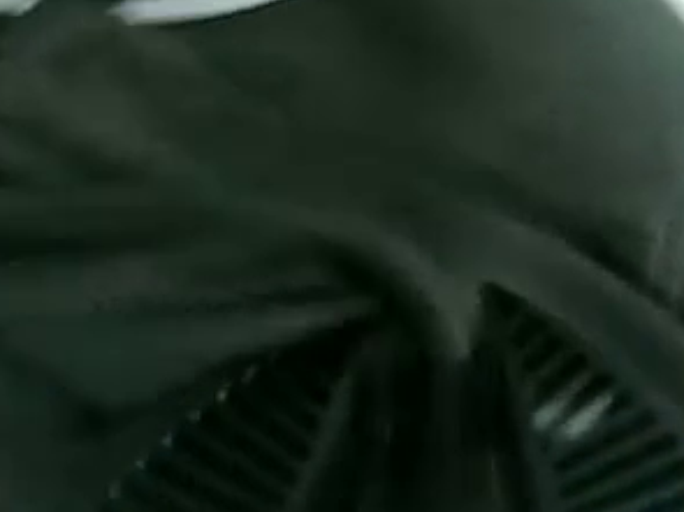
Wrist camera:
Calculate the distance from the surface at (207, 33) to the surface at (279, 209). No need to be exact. Approximately 23 mm
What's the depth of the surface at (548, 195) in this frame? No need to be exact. Approximately 136 mm
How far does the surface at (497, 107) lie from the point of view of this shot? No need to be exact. Approximately 133 mm
